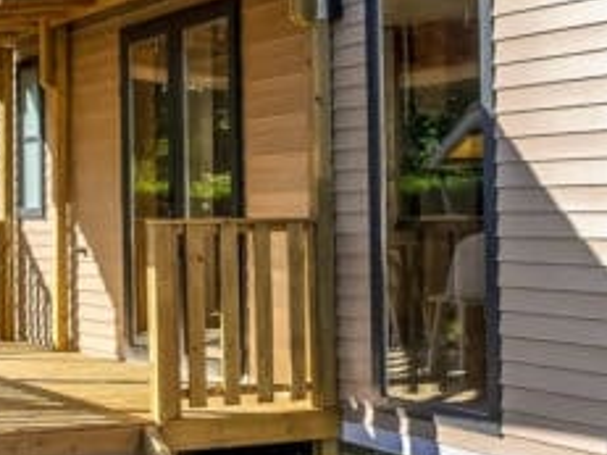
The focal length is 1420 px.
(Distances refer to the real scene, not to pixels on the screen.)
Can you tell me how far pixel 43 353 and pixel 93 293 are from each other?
49 centimetres

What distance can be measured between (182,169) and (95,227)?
1132 mm

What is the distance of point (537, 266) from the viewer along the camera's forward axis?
5.52 meters

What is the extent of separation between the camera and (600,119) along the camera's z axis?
17.1ft

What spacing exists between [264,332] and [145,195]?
2135mm

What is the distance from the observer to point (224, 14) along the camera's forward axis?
7.46 m

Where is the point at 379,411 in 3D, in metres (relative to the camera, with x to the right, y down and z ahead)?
(0.31, 0.79, 6.32)

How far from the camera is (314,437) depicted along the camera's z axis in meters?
6.45

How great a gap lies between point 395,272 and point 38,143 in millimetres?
4013

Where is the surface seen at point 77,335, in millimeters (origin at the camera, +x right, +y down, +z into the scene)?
(-1431, 692, 9002)

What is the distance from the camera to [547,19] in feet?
18.0

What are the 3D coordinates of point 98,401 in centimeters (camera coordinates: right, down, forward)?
(-95, 81, 661)

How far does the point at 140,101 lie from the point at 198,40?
74 cm

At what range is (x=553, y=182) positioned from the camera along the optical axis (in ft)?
17.9

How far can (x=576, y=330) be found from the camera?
17.5ft

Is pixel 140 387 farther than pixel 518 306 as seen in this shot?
Yes

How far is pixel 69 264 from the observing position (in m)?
9.03

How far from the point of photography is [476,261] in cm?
593

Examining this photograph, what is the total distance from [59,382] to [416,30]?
8.62ft
